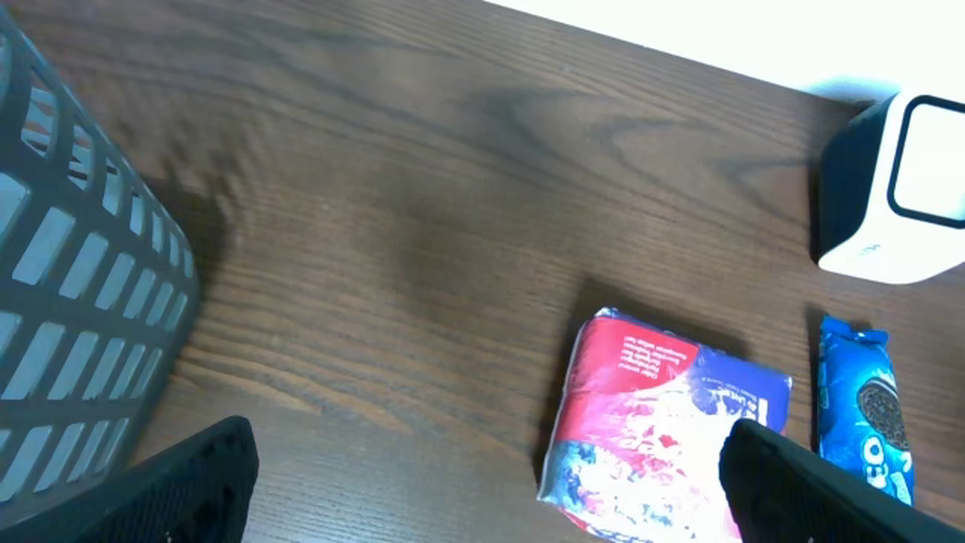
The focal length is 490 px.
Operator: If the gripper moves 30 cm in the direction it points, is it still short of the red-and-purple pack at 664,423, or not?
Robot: nope
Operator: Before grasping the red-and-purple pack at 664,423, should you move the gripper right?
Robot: yep
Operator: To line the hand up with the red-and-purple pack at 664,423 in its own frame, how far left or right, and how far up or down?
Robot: 10.0 cm to the right, 12.5 cm down
